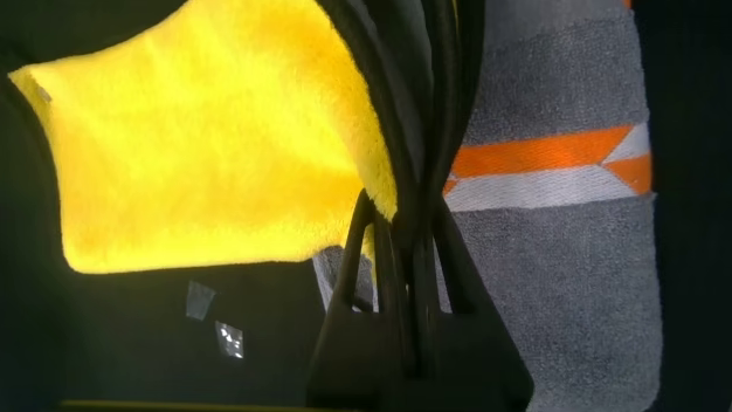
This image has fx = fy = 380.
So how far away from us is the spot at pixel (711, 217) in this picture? The spot at pixel (711, 217) sits about 0.193 m away.
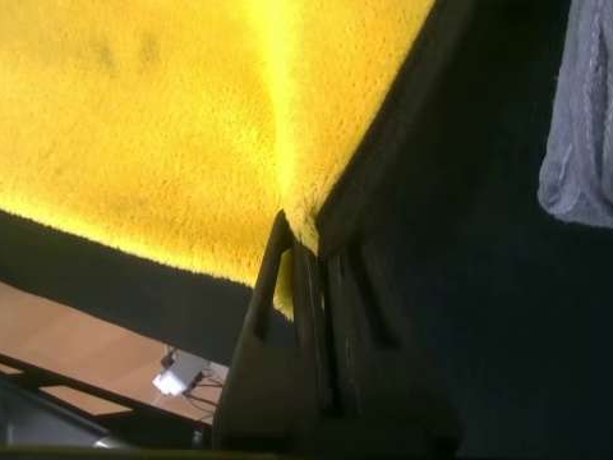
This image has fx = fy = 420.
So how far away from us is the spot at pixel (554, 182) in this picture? The spot at pixel (554, 182) sits about 0.174 m away.
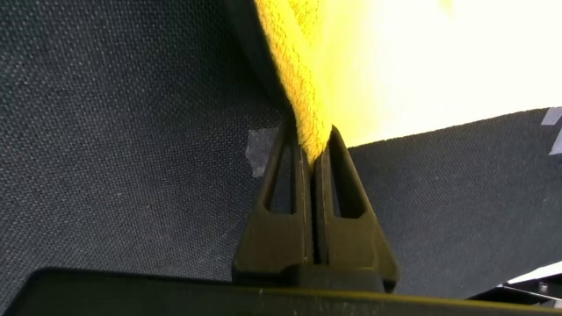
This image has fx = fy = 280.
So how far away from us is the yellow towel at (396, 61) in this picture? The yellow towel at (396, 61) sits about 0.123 m away.
